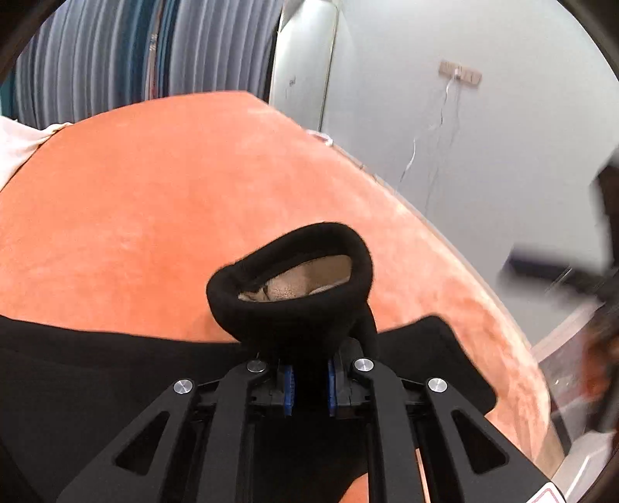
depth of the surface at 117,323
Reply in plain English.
15.5 centimetres, roughly.
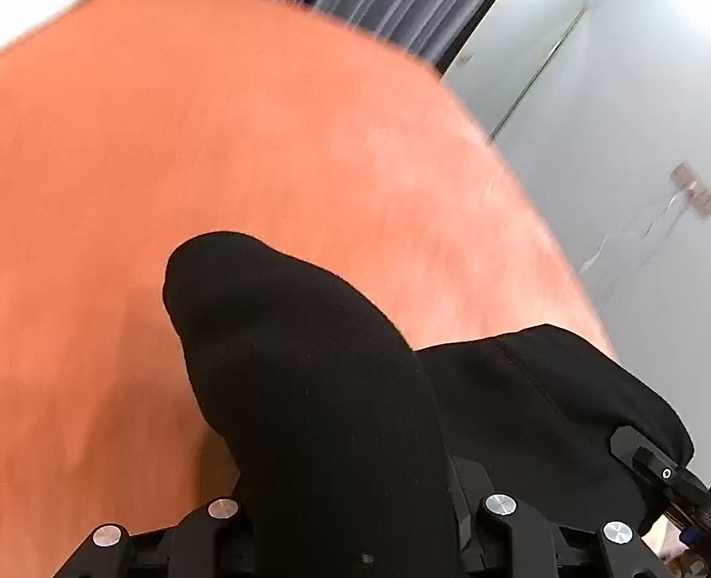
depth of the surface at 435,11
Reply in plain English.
163.2 centimetres, roughly.
